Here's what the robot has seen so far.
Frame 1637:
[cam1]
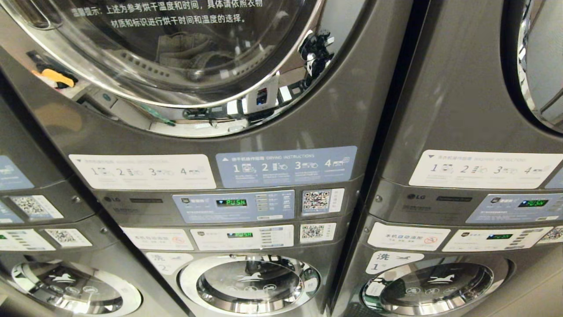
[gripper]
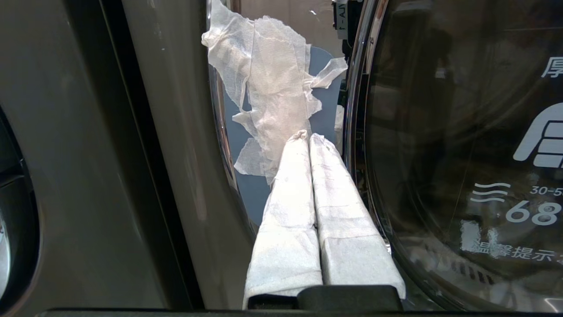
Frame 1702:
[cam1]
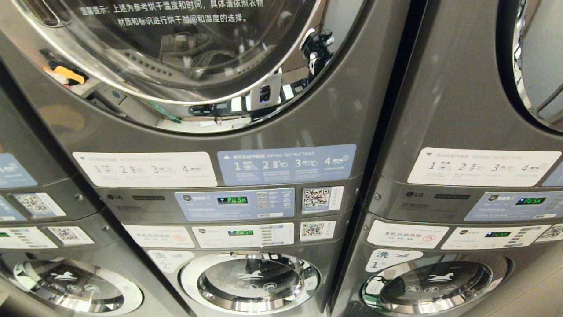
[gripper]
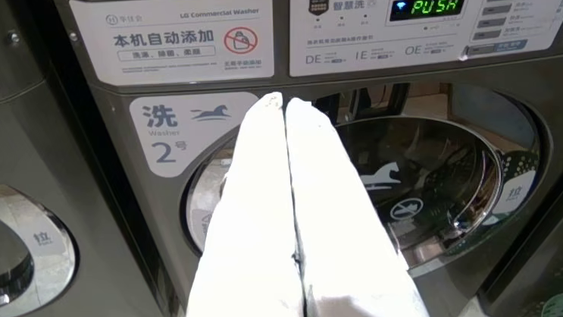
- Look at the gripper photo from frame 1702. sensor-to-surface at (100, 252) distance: 84.5 cm.
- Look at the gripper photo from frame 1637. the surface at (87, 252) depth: 27.7 cm.
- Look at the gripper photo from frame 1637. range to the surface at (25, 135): 22.9 cm.
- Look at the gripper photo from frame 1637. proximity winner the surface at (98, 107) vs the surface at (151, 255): The surface at (98, 107).
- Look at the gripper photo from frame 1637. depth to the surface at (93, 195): 25.7 cm.
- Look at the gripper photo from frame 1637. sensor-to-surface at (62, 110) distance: 22.4 cm.
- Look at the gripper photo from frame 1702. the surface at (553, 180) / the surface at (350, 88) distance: 44.4 cm.
